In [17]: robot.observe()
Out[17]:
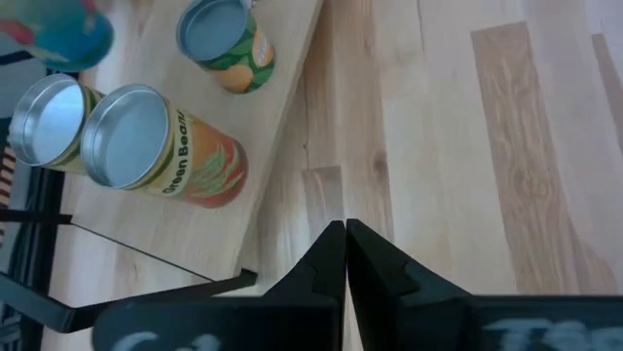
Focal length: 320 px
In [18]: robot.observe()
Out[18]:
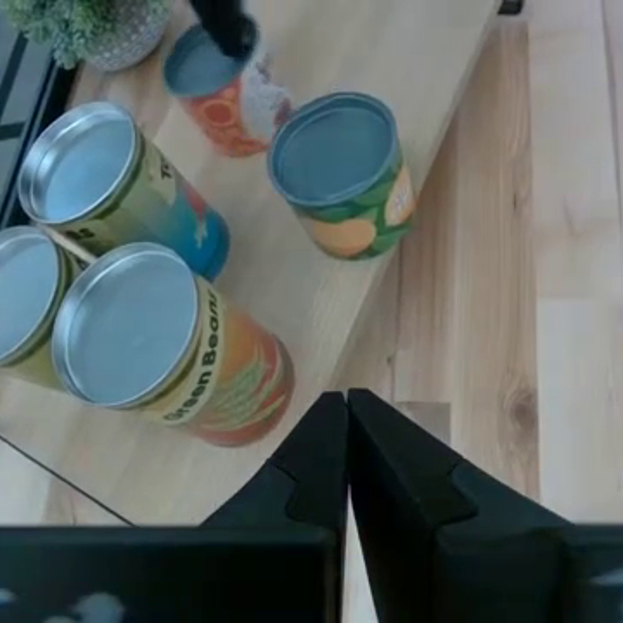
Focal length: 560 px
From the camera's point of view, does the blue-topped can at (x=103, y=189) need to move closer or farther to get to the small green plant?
farther

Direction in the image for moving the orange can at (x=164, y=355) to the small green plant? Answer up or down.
up

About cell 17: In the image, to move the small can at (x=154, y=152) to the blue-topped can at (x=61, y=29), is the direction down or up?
up

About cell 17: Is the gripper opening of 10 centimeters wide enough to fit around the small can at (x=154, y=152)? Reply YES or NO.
YES

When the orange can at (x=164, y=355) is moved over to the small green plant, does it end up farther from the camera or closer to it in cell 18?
farther

